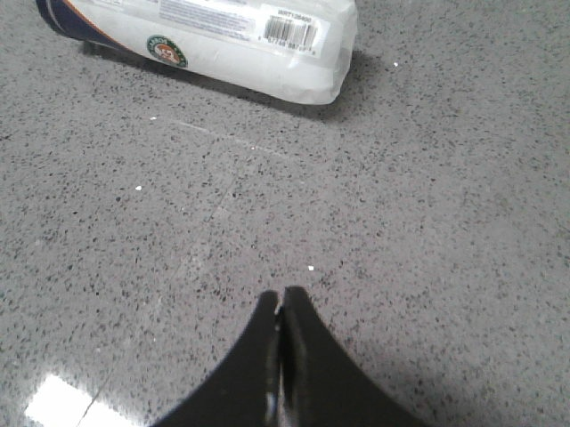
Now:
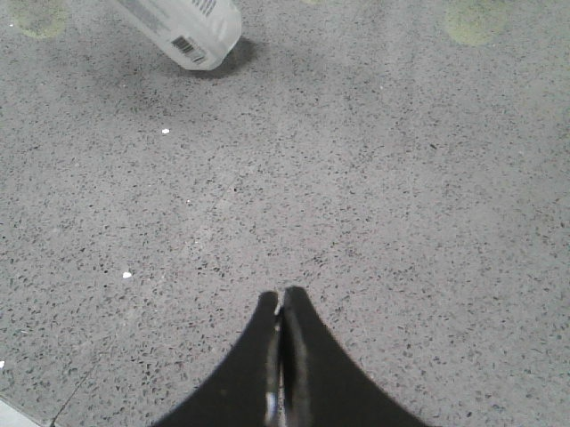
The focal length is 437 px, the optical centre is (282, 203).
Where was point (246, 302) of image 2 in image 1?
hidden
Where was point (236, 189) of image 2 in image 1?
[235, 195]
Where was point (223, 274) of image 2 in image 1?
[225, 298]
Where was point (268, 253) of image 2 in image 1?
[272, 274]
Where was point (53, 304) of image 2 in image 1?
[44, 332]
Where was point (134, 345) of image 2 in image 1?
[133, 379]
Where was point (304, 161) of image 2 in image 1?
[309, 160]
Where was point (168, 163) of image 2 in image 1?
[158, 160]
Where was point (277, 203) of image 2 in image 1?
[280, 212]
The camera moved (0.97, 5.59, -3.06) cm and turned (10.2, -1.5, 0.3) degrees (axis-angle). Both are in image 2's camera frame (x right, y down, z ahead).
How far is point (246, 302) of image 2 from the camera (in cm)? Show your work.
Same point in image 1: hidden, so can't triangulate
Estimated depth ≈ 26.1 cm
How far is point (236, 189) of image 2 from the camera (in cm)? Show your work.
Same point in image 1: (235, 195)
Lens distortion: small
Corrected for the turn = (235, 195) rotated by (-10.2, 1.5, -0.3) degrees = (246, 274)
Disparity in y = 274 − 189 = 85 px
Pixels from centre = 274 − 203 = 71 px
Depth = (focal length × move down − pixels from centre × move ahead) ÷ disparity = (437 × 5.59 − 71 × (-3.06)) ÷ 85 = (2442.83 − (-217.26)) ÷ 85 = 2660.09 ÷ 85 = 31.3 cm
